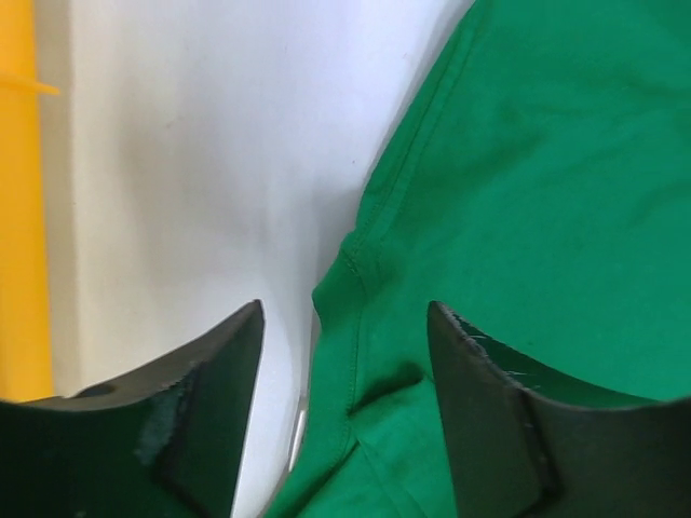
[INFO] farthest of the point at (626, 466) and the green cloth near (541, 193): The green cloth near (541, 193)
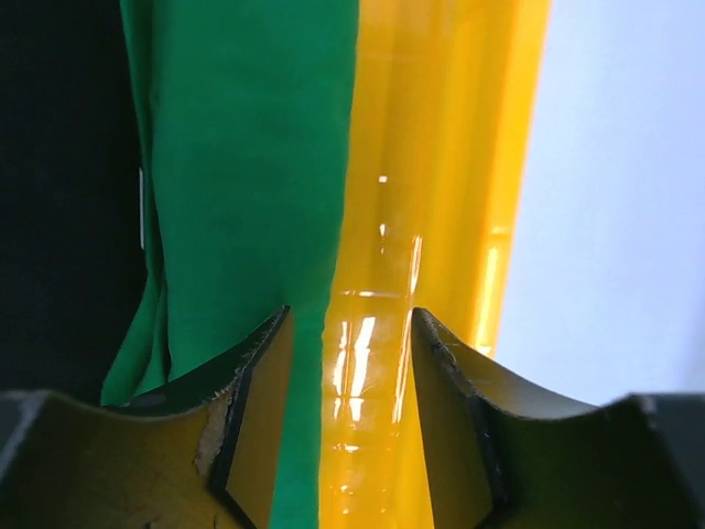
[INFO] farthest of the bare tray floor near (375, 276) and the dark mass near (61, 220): The bare tray floor
